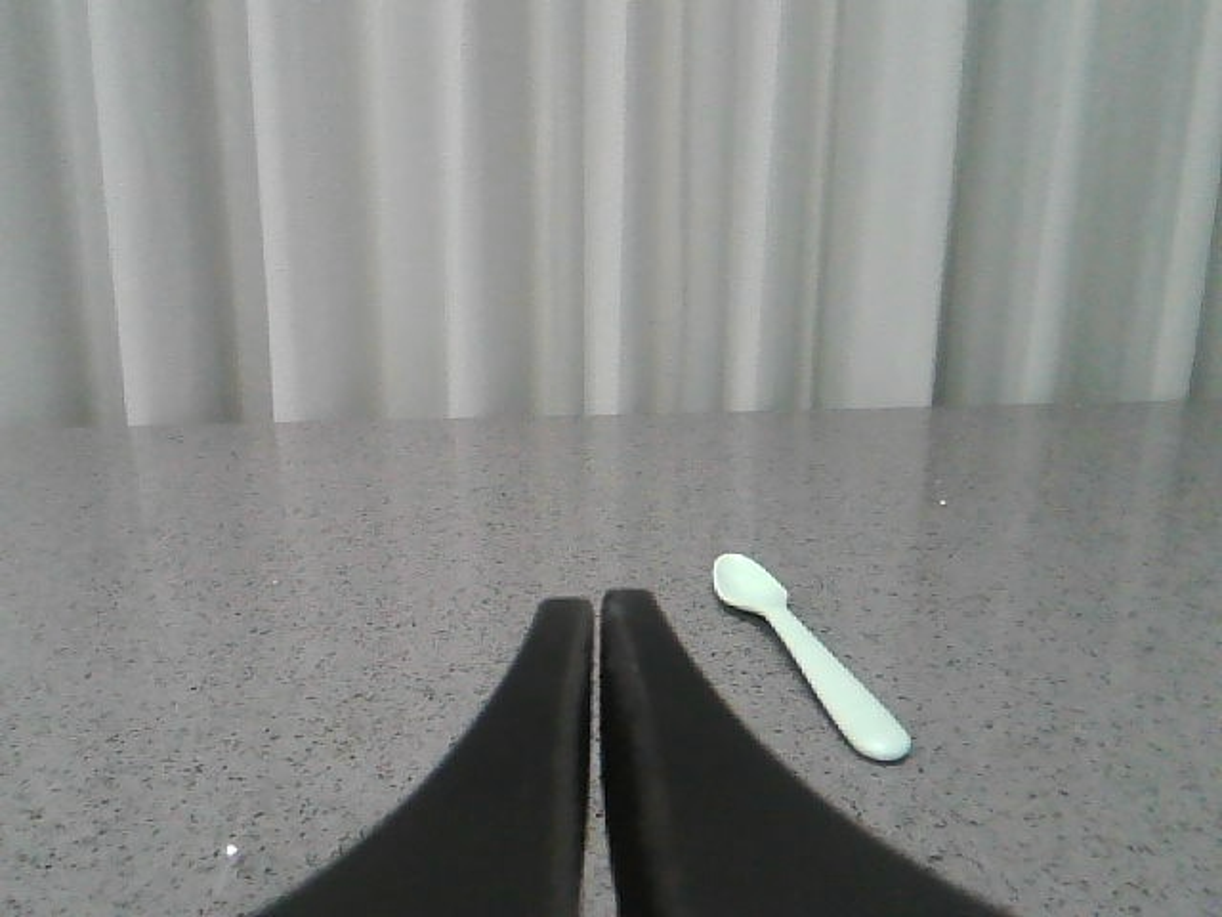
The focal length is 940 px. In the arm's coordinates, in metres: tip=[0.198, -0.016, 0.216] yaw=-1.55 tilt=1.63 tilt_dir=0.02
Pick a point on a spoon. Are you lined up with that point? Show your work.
Spoon: pixel (745, 583)
Where the gripper would land, going straight down: below the image
Error right in the image ≈ 0.082 m
Error up in the image ≈ 0.298 m
Image right, in the arm's axes = (cos(yaw), sin(yaw)) = (cos(-1.55), sin(-1.55)) = (0.021, -1.000)
Image up, in the arm's axes = (-sin(yaw), cos(yaw)) = (1.000, 0.021)
Move = error right × image right + error up × image up = 0.082 × (0.021, -1.000) + 0.298 × (1.000, 0.021) = (0.300, -0.076) m
Target = tip + move = (0.198, -0.016) + (0.300, -0.076) = (0.498, -0.092) m
Length of the move = √(0.300² + (-0.076)²) = 0.309 m
Lined up (within 0.02 m)? 0.309 ≥ 0.02, so no
